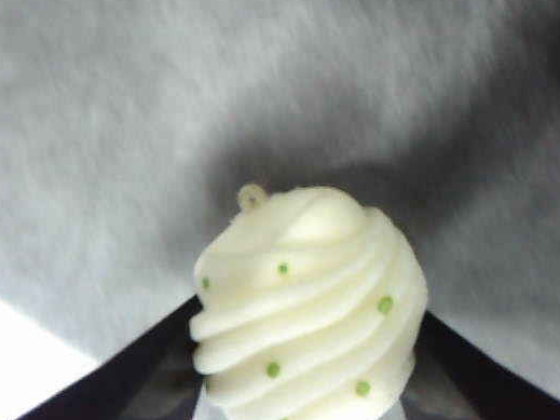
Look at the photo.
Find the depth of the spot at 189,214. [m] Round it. The spot at 189,214 sits about 0.12 m away.
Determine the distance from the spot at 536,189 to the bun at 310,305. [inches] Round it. That's roughly 2 in.
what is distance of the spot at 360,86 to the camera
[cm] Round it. Around 10 cm.
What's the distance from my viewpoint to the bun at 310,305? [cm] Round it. Roughly 9 cm from the viewpoint.
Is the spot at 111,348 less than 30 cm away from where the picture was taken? Yes.
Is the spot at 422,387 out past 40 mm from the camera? Yes.
